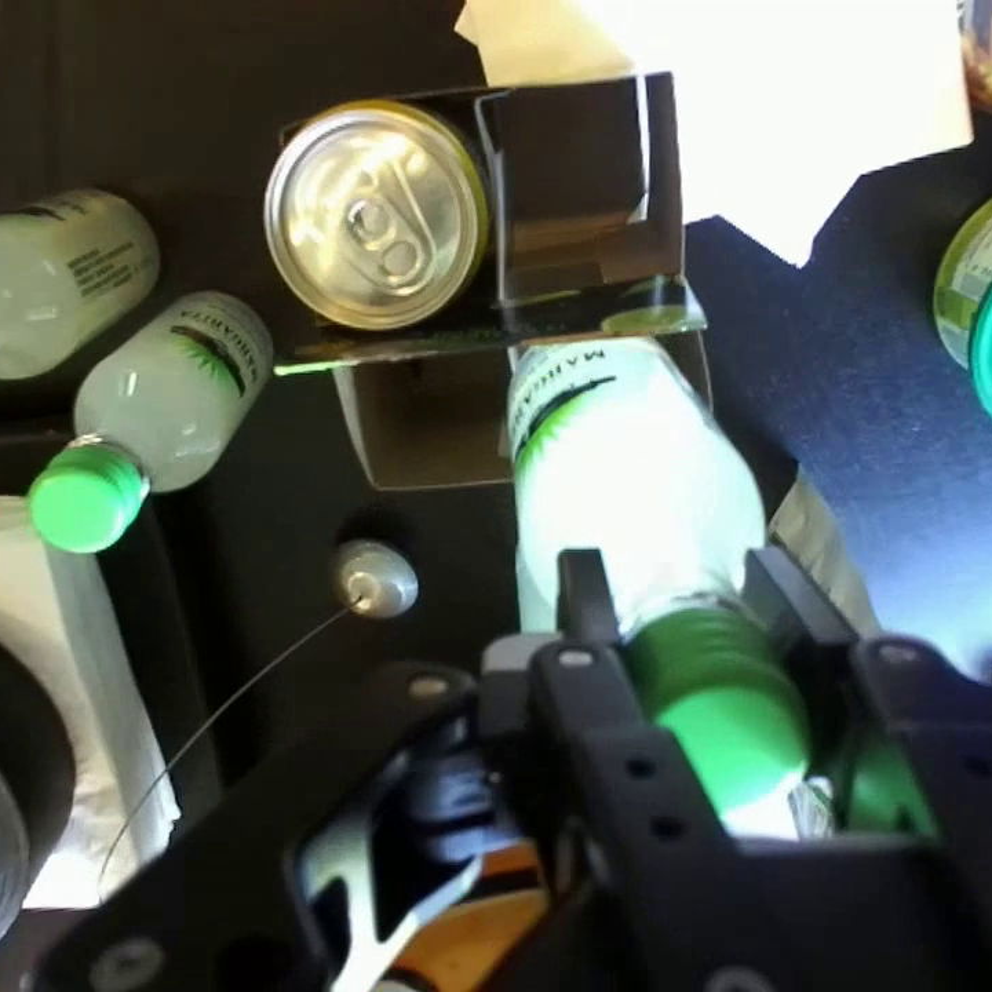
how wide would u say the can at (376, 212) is 2.2 in.
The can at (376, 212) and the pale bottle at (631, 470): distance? 4.4 in.
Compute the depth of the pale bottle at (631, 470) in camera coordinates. 7.6 in.
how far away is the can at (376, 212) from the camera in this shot 10.3 in.
